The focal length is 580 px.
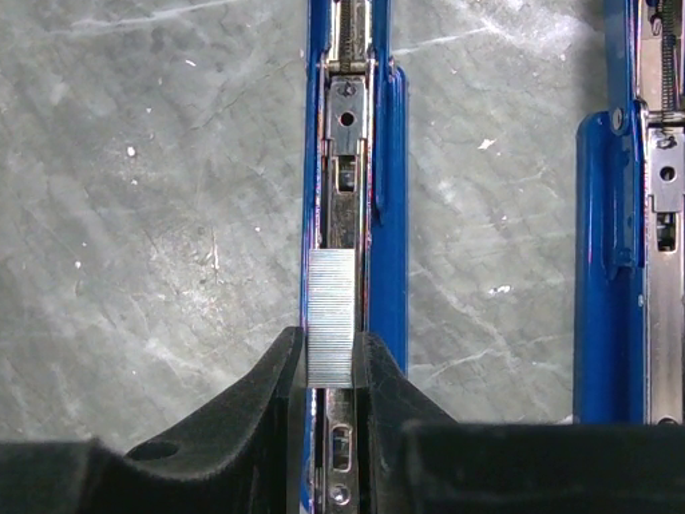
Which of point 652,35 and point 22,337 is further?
point 22,337

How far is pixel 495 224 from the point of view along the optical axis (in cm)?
18.6

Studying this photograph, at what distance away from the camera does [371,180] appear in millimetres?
169

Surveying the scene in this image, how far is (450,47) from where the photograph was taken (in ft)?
0.615

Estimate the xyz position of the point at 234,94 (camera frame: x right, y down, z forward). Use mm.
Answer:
(-36, -55, 198)

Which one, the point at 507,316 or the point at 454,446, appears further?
the point at 507,316

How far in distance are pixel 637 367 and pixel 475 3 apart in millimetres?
122

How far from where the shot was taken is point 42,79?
0.684ft

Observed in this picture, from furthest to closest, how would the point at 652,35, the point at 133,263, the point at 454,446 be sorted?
1. the point at 133,263
2. the point at 652,35
3. the point at 454,446

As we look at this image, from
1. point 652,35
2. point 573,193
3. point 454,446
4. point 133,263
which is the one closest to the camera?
point 454,446

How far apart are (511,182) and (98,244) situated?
0.470 feet

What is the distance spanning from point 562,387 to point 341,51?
0.410 feet

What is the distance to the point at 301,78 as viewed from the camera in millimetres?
195

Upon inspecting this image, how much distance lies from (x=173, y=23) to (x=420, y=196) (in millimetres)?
103

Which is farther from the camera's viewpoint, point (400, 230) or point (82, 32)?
point (82, 32)

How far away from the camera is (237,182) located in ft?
0.652

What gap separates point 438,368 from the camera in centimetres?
19.0

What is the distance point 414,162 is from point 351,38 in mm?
43

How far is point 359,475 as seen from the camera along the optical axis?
15.6cm

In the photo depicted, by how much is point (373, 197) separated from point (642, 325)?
0.274ft

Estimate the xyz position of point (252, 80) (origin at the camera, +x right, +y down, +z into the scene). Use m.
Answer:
(-0.030, -0.059, 0.197)

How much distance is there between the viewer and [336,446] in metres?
0.158

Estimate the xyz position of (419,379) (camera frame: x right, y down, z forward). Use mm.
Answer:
(26, 41, 191)
